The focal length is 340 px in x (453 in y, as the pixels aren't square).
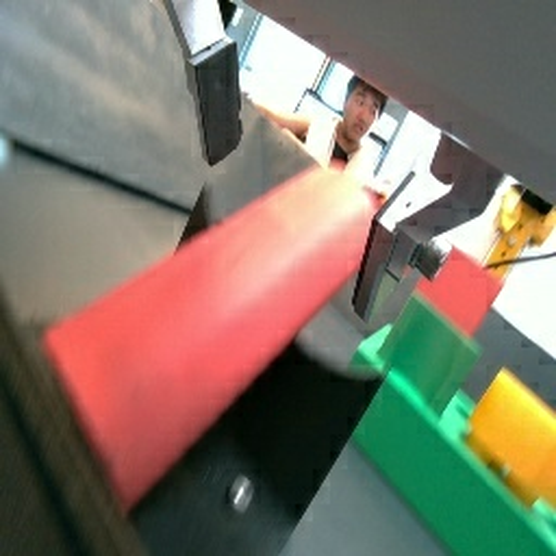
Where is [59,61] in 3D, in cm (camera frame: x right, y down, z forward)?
(-19.1, -14.6, 30.2)

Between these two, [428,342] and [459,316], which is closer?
[428,342]

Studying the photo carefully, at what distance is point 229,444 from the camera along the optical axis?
166 millimetres

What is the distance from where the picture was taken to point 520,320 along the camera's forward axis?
565 millimetres

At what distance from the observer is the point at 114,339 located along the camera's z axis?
102 mm

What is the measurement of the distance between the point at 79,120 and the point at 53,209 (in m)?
0.107

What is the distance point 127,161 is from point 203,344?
0.972 ft

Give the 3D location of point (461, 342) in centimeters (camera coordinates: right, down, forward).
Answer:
(14.9, 3.8, 26.5)

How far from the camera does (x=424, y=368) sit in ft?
0.920

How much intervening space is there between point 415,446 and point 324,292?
6.22 inches

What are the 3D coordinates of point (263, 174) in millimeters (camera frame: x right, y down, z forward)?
(-15, -150, 657)

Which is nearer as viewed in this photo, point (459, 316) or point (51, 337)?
point (51, 337)

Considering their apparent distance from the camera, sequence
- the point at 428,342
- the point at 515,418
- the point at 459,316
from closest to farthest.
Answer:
the point at 515,418
the point at 428,342
the point at 459,316

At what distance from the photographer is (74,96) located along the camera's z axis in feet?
1.018

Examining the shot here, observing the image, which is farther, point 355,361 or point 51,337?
point 355,361

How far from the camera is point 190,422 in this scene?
0.107 meters

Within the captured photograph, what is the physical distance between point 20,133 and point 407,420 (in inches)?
13.47

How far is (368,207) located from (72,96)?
28.6 cm

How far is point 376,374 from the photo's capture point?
0.143 meters

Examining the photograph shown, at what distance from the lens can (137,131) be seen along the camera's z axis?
0.375 meters

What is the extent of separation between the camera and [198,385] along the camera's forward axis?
10.8cm

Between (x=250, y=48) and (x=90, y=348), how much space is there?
4026 mm

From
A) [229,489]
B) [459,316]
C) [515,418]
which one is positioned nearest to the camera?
[229,489]
